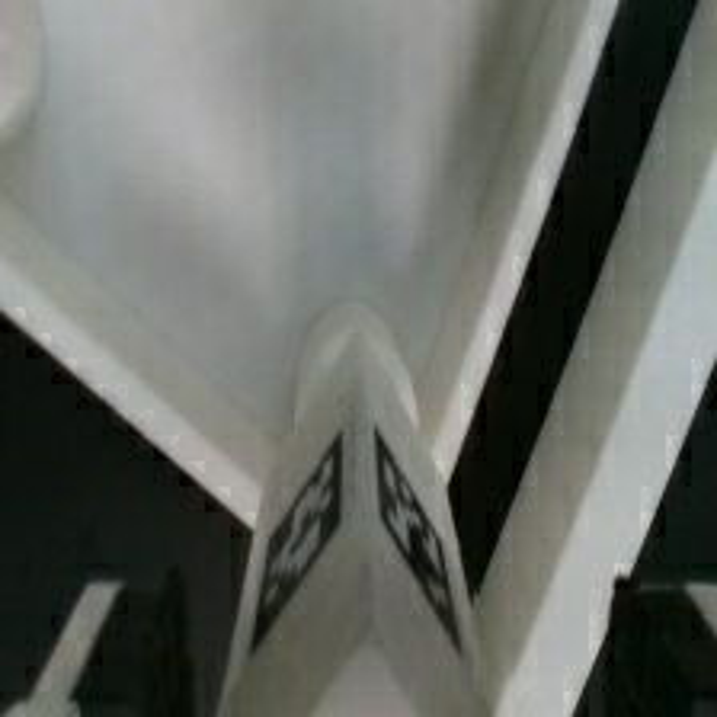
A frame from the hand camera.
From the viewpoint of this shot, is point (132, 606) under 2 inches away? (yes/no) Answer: no
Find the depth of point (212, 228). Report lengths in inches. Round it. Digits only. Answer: 6
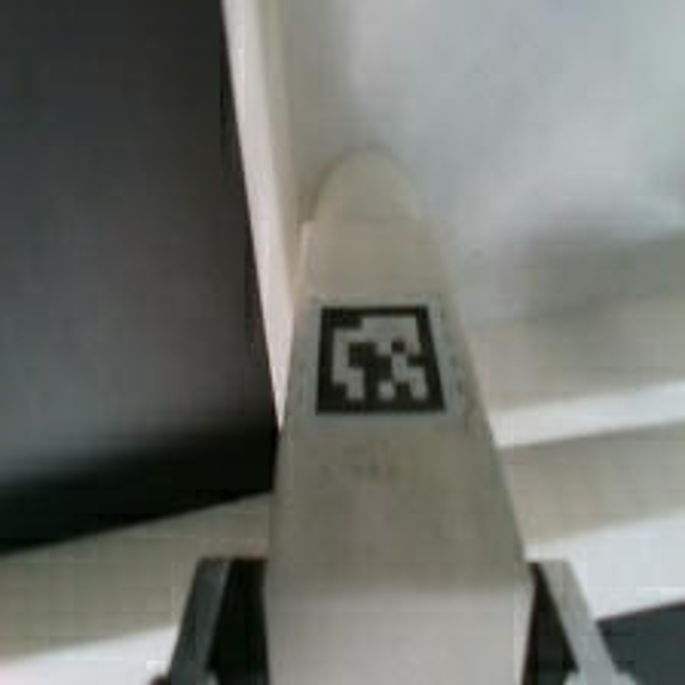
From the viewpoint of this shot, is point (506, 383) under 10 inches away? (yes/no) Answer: yes
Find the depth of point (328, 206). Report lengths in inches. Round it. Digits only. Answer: 5
